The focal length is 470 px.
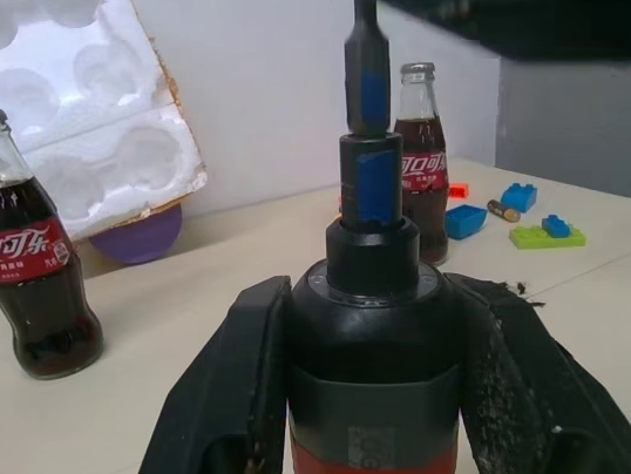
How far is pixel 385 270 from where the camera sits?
8.0 centimetres

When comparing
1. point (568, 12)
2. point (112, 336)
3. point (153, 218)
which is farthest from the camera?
point (153, 218)

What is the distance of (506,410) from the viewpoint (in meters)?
0.064

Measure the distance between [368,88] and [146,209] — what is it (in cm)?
41.4

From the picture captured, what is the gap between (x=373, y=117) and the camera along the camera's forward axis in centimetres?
7.7

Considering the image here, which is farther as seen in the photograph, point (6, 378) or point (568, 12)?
point (6, 378)

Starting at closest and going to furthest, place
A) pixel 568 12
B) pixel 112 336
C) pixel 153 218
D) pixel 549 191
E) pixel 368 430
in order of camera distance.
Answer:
pixel 568 12 < pixel 368 430 < pixel 112 336 < pixel 153 218 < pixel 549 191

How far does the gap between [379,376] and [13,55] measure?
49.6cm

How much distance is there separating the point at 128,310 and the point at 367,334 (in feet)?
1.207

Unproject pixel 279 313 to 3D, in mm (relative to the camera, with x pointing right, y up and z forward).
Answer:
(-7, -14, 84)

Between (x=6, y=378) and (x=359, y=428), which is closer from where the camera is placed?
(x=359, y=428)

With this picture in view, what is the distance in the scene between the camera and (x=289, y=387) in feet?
0.285

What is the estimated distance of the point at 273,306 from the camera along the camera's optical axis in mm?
82

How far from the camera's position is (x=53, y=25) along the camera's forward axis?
44.5 centimetres

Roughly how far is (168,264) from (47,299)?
181 millimetres

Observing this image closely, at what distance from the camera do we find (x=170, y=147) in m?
0.467

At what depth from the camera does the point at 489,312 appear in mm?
73

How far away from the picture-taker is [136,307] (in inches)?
15.84

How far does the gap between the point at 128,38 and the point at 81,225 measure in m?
0.186

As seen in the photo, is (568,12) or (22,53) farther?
(22,53)

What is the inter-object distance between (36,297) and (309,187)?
0.440 meters

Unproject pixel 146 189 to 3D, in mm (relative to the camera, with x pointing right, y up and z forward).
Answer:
(-167, 47, 458)

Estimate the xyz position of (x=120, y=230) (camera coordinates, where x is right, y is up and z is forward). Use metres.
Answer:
(-0.194, 0.006, 0.462)
